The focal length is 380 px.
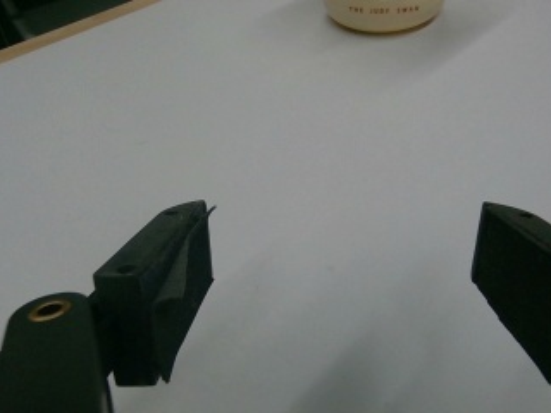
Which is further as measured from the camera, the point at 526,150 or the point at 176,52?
the point at 176,52

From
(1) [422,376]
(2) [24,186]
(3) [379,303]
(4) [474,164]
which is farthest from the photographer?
(2) [24,186]

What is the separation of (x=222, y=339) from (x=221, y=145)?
0.400 feet

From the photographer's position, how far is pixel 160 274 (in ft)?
0.246

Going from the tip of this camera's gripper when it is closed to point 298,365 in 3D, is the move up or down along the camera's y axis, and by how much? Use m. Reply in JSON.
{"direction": "down", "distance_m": 0.052}

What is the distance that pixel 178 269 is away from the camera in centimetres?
8.0

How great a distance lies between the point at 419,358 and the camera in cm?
13.2

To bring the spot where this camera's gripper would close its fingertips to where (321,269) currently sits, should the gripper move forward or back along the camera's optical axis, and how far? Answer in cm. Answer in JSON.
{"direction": "forward", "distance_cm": 5.2}

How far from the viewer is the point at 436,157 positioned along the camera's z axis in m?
0.199

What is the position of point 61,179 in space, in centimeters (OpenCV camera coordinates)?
(-12.6, -1.6, 23.1)

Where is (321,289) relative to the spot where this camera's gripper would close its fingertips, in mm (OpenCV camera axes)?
(0, 28, 45)

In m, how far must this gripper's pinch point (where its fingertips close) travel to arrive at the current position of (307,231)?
0.067

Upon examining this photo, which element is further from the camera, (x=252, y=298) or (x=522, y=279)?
(x=252, y=298)

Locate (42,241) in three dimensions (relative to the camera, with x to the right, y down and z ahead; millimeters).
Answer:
(-118, 18, 200)

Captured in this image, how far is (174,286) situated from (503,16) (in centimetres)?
35.0

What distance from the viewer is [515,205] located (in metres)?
0.170

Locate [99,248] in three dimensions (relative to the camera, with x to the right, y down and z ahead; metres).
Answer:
(-0.086, 0.021, 0.191)

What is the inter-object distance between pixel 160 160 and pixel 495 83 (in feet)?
0.724

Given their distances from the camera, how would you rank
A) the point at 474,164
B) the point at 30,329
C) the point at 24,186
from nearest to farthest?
the point at 30,329, the point at 474,164, the point at 24,186

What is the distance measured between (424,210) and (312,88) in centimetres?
12.7

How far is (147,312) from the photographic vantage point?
7.0 cm

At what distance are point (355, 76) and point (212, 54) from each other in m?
0.125

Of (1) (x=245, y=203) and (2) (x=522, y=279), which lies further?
(1) (x=245, y=203)

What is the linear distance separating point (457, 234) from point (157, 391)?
140mm

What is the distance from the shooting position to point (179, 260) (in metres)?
0.082

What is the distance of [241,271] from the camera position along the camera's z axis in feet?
0.557

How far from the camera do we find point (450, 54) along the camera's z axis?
267mm
